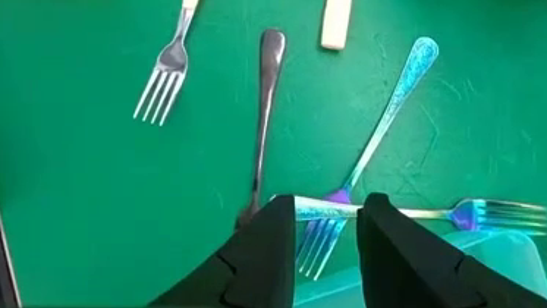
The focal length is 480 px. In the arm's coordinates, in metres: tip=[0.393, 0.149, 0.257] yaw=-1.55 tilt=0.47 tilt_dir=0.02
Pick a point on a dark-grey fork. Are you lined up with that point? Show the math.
Dark-grey fork: pixel (266, 109)
Where the gripper would land: (294, 197)
Gap right in the picture ≈ -0.022 m
Gap up in the picture ≈ 0.066 m
Picture right, in the arm's axes = (cos(yaw), sin(yaw)) = (cos(-1.55), sin(-1.55)) = (0.021, -1.000)
Picture up, in the arm's axes = (-sin(yaw), cos(yaw)) = (1.000, 0.021)
Move = gap right × picture right + gap up × picture up = -0.022 × (0.021, -1.000) + 0.066 × (1.000, 0.021) = (0.066, 0.023) m
New position = tip + move = (0.393, 0.149) + (0.066, 0.023) = (0.459, 0.172) m
Length of the move = √(0.066² + 0.023²) = 0.070 m
Lined up (within 0.02 m)? 0.070 ≥ 0.02, so no
